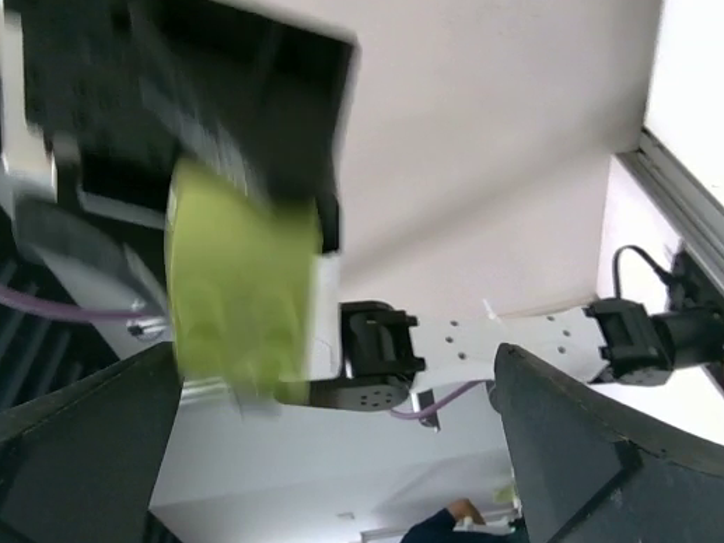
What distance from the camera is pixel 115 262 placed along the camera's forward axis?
6.98 inches

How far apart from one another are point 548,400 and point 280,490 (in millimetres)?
3133

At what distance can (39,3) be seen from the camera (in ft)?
0.513

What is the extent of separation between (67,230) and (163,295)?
2.10 inches

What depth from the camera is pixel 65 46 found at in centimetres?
16.3

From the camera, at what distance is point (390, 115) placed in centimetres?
71.0

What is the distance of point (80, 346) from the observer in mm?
3216

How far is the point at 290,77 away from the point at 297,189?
0.043m

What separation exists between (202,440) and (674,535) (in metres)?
3.326

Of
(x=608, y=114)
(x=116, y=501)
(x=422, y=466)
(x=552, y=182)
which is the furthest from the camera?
(x=422, y=466)

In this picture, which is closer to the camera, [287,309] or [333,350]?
[287,309]

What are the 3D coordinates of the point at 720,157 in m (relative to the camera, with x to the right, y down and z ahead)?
(0.347, -0.110, 0.532)

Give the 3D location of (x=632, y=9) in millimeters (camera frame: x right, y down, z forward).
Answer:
(312, -303, 636)

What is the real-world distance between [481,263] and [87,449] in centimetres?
82.8

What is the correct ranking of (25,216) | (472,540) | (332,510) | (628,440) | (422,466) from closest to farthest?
(628,440), (25,216), (472,540), (422,466), (332,510)

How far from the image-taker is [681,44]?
563mm

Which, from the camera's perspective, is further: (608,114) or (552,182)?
(552,182)

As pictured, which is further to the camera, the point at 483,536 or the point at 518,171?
the point at 483,536

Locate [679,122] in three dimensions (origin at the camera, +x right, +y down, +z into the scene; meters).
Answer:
(0.343, -0.161, 0.593)

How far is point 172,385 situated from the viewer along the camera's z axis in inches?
5.57

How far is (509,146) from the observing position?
0.749 metres

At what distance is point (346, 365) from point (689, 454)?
434 millimetres

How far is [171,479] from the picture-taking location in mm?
3061
